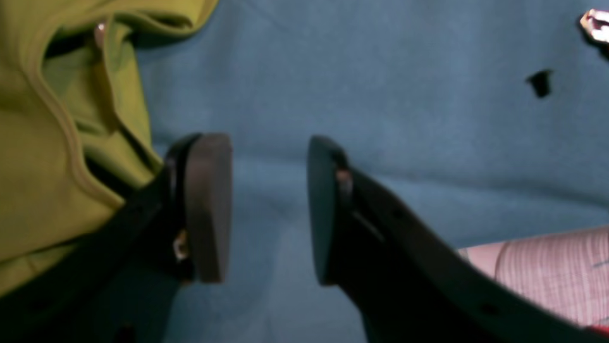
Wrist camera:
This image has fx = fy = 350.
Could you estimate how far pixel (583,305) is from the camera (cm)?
Measured from the camera, pixel (583,305) is 19.8 cm away.
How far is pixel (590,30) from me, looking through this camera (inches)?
Pixel (590,30) has a depth from the camera of 8.6 in.
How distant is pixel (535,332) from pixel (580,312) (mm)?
The real-world distance between pixel (580,312) and pixel (535,332) is approximately 191 mm.
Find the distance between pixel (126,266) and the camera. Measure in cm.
Pixel (126,266) sits 6.5 cm from the camera.
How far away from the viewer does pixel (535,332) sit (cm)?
In camera coordinates, pixel (535,332) has a depth of 5.2 cm.
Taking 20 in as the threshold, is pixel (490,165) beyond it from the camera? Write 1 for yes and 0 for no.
0
